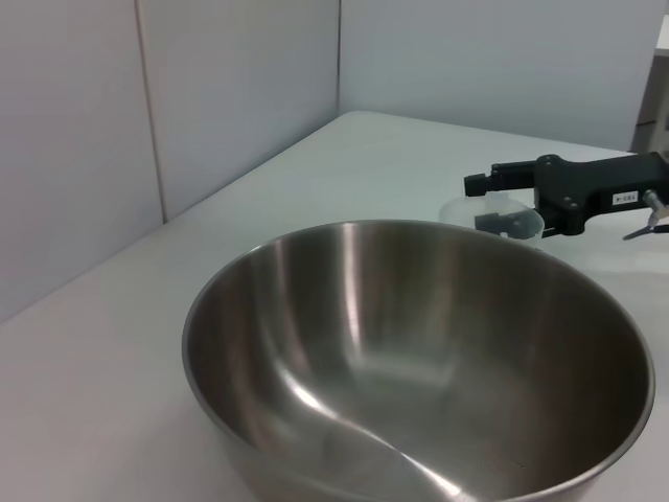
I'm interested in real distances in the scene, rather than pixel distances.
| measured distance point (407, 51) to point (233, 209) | 371 millimeters |
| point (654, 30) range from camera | 750 millimeters |
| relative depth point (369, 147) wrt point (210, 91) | 160 millimeters |
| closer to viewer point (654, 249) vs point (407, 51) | point (654, 249) |
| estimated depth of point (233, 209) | 625 millimeters |
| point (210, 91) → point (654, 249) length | 429 millimeters |
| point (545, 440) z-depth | 348 millimeters |
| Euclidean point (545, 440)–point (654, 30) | 602 millimeters |
